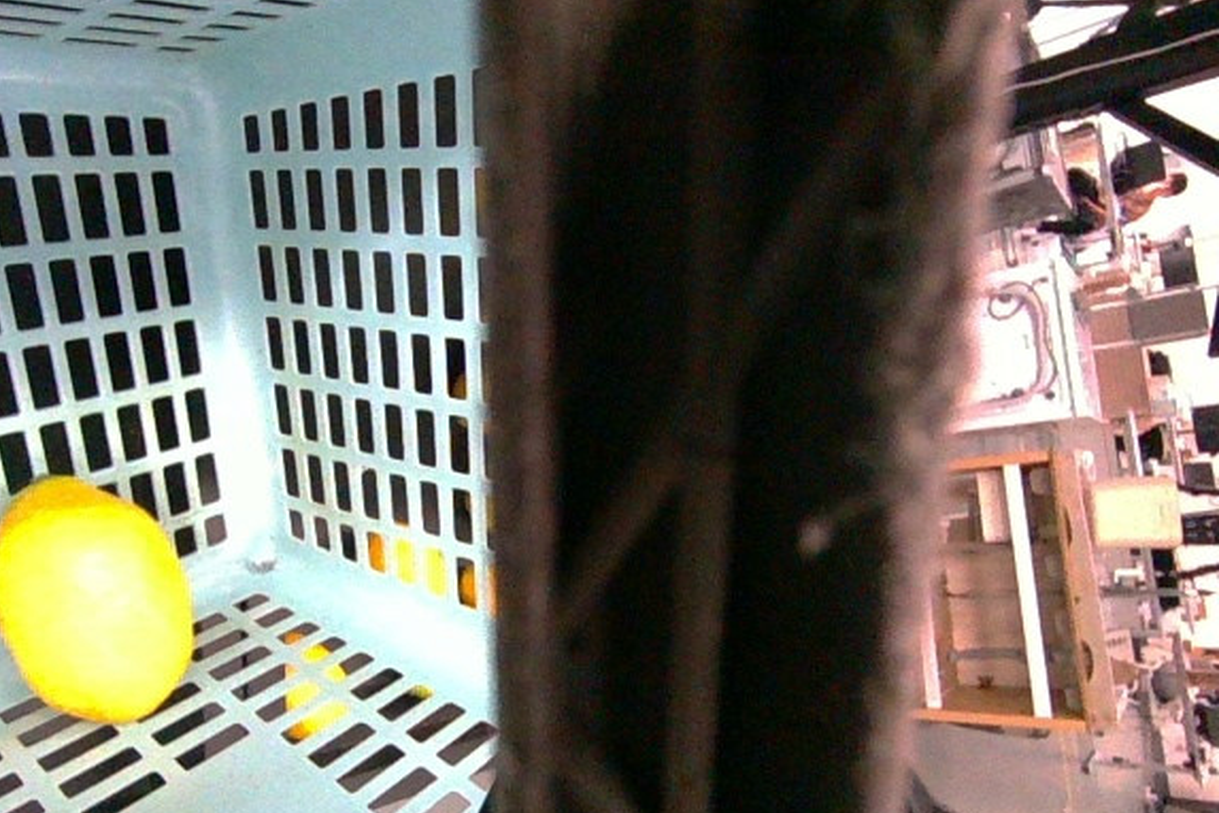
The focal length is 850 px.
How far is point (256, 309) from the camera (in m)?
0.333
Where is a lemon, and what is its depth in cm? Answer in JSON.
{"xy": [88, 599], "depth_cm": 27.5}
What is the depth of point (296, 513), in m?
0.362
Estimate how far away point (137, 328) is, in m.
0.316
